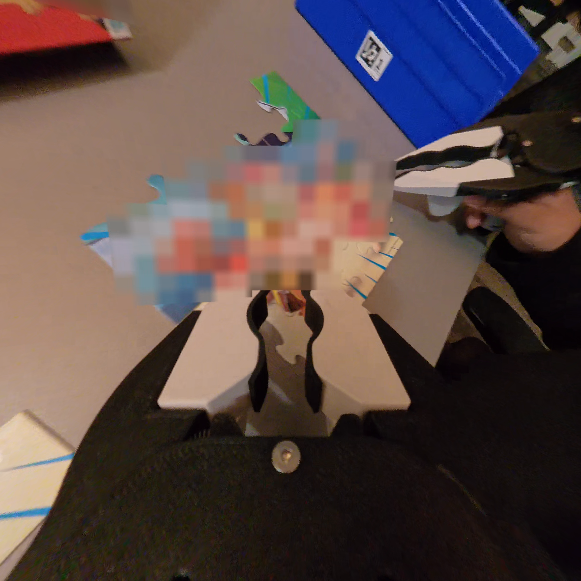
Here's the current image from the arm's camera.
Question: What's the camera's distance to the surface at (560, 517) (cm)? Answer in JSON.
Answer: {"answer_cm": 14.9}

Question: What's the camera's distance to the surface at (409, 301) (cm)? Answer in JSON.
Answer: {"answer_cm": 24.4}

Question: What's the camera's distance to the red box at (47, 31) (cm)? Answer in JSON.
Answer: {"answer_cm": 15.5}

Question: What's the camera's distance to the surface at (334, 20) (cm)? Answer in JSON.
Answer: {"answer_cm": 30.8}

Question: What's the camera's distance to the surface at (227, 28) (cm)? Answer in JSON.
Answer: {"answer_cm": 26.5}

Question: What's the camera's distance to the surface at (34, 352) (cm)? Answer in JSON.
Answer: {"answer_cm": 12.8}

